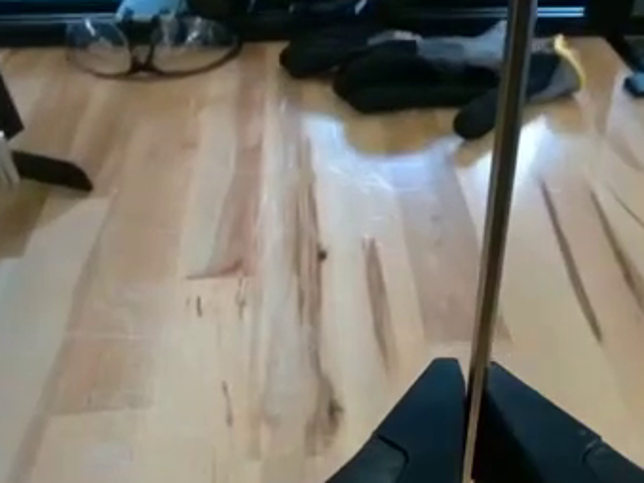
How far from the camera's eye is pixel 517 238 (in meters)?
0.361

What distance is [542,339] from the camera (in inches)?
11.92

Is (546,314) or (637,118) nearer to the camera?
(546,314)

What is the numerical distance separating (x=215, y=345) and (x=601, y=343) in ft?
0.641

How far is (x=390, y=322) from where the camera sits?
1.037ft

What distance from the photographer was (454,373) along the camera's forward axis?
9.5cm

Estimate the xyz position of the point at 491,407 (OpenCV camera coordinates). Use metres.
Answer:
(0.024, 0.023, 0.082)

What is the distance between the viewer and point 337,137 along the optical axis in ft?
1.482

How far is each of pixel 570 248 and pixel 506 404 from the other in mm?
300

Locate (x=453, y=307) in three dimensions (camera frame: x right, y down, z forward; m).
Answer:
(0.070, 0.035, 0.322)

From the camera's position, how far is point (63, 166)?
1.348ft

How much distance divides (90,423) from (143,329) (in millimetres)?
56

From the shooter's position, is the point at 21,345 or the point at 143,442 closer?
the point at 143,442

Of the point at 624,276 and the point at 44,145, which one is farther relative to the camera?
the point at 44,145

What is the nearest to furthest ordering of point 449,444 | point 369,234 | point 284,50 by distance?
point 449,444
point 369,234
point 284,50

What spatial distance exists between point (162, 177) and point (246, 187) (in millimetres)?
57

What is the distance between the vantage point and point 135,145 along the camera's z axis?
45.2 cm

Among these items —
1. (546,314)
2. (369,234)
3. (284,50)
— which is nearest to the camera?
(546,314)

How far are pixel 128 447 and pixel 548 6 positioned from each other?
532 mm

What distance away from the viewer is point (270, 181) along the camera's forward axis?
414mm

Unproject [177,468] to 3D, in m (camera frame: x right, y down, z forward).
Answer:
(-0.060, 0.096, 0.261)

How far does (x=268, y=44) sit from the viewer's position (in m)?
0.570

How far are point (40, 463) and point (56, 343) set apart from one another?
0.221 feet
